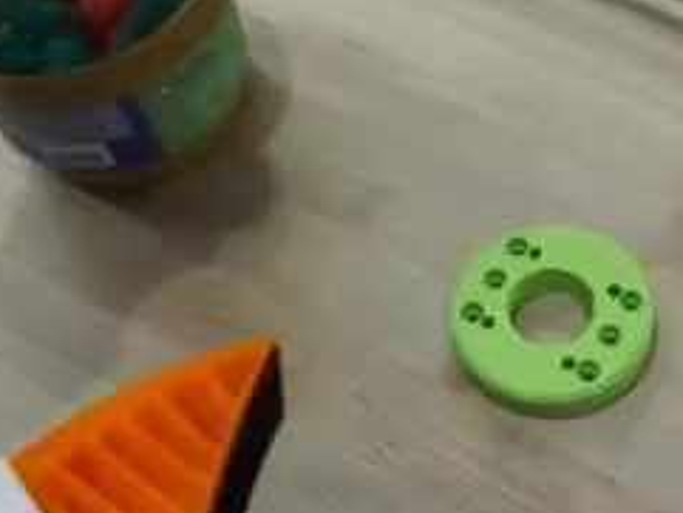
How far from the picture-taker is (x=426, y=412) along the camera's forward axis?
44.9 centimetres

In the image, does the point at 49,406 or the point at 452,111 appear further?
the point at 452,111

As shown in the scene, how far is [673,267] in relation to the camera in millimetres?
460

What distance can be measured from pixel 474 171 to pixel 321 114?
90 mm

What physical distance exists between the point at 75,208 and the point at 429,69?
0.636 ft

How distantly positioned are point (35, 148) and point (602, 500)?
0.992ft

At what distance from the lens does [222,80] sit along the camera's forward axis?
1.672ft

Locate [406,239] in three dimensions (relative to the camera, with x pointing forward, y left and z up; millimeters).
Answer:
(499, -32, 8)

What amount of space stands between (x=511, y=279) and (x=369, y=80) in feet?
0.52

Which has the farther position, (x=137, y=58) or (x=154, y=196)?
(x=154, y=196)

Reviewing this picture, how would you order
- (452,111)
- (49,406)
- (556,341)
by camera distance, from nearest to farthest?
(556,341)
(49,406)
(452,111)

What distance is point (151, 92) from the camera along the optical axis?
0.48 metres

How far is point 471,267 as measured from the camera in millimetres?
459

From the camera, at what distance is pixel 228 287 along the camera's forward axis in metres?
0.51

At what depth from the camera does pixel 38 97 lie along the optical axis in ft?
1.52

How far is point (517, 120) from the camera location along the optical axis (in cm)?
52.3

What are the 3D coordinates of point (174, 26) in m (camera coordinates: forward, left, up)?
(0.462, 0.070, 0.098)

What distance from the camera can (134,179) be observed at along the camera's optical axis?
526 millimetres

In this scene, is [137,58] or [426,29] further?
[426,29]

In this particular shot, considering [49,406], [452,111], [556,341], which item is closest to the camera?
[556,341]

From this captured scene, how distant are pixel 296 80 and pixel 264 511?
0.774 ft

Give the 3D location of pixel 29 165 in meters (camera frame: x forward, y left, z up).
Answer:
(0.569, 0.159, 0.046)

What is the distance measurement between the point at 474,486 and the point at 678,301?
0.410 ft
